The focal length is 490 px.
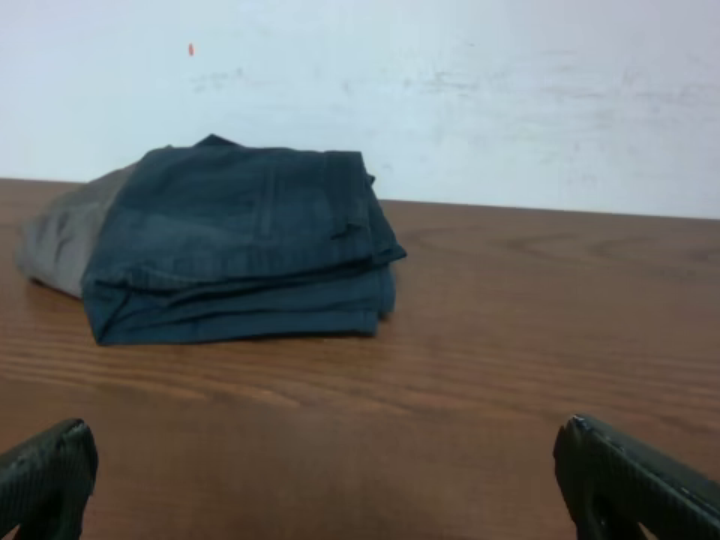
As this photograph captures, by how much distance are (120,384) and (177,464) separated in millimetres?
81

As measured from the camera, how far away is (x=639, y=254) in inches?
21.27

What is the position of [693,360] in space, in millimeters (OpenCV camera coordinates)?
(257, 70, 391)

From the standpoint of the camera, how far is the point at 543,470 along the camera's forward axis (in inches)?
11.43

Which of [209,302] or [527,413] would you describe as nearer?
[527,413]

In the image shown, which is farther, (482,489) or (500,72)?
(500,72)

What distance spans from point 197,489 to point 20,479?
210 mm

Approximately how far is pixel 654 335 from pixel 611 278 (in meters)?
0.088

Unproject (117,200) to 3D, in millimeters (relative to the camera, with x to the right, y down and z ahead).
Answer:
(-222, -64, 431)

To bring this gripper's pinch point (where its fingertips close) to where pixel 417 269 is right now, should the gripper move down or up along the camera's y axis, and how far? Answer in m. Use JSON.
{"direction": "up", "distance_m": 0.035}

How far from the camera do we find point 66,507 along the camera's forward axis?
3.27 inches

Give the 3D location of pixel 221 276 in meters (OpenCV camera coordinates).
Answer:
(-0.103, 0.005, 0.354)

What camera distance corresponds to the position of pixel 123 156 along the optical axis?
1.909 ft

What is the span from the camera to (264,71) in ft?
1.742

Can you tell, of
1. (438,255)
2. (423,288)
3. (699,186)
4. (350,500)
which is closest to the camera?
(350,500)

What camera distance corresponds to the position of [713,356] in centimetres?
39.7

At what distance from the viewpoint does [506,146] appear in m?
0.575

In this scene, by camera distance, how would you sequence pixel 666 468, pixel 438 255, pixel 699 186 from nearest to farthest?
pixel 666 468
pixel 438 255
pixel 699 186

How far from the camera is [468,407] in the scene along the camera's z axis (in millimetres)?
328

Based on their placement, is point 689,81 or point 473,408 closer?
point 473,408

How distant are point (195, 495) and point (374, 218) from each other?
0.883 feet

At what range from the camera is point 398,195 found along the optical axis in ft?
1.999

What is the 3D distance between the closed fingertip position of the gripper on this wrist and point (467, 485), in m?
0.213

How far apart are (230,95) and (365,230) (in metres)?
0.265

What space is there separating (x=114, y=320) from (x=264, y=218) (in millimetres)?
153

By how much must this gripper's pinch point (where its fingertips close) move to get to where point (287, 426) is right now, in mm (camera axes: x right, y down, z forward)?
(-38, 64, 206)

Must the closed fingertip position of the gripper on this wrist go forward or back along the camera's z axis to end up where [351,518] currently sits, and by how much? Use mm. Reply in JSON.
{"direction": "forward", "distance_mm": 159}
